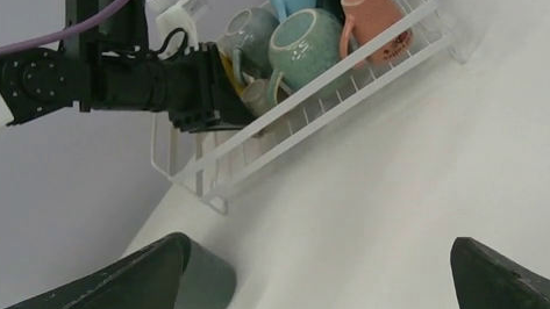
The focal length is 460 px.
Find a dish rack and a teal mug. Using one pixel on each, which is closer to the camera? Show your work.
Dish rack: pixel (204, 163), depth ≈ 58.4 cm
Teal mug: pixel (245, 42), depth ≈ 66.1 cm
Comparison: 58.4 < 66.1
Closer to the camera: dish rack
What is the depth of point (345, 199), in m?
0.559
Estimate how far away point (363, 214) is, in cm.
53.2
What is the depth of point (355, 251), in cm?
50.9
